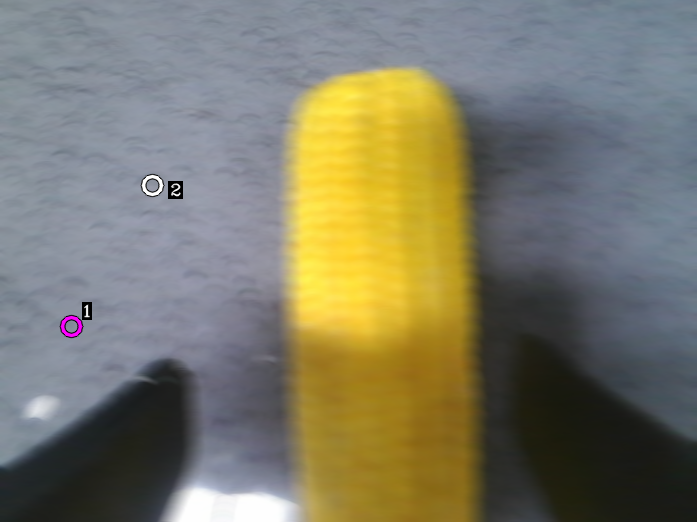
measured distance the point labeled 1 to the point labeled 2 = 52 millimetres
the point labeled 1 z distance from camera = 171 millimetres
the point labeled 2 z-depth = 181 millimetres
